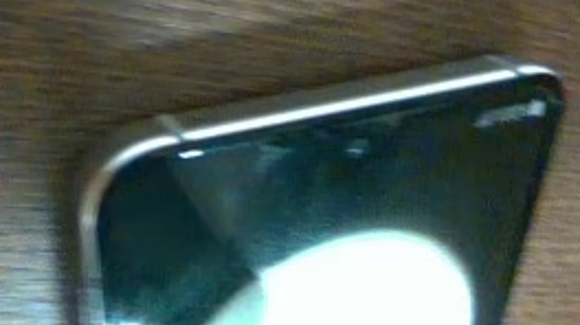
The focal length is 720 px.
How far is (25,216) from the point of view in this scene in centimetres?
8.2

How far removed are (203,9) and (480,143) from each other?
0.143 ft

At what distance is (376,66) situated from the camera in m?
0.101

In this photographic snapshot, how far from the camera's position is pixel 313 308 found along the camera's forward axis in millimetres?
102

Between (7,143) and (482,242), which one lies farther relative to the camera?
(482,242)

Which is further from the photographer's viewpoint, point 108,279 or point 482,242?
point 482,242

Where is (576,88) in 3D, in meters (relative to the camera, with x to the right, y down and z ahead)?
(0.045, -0.012, 0.125)

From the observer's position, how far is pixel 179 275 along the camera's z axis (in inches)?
3.46

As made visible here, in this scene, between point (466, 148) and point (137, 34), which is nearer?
point (137, 34)

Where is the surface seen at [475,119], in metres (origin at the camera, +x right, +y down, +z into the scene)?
(0.024, -0.006, 0.101)

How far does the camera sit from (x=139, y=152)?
7.8cm

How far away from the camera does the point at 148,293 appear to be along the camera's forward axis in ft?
0.285

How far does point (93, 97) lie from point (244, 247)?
0.088 feet

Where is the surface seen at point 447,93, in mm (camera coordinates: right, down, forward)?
(19, -9, 97)

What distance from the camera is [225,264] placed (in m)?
0.090

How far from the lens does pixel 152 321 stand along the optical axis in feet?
0.293

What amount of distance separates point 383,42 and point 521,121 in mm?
23

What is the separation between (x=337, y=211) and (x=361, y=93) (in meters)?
0.016

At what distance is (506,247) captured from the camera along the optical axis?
0.119m

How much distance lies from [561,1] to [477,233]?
36mm
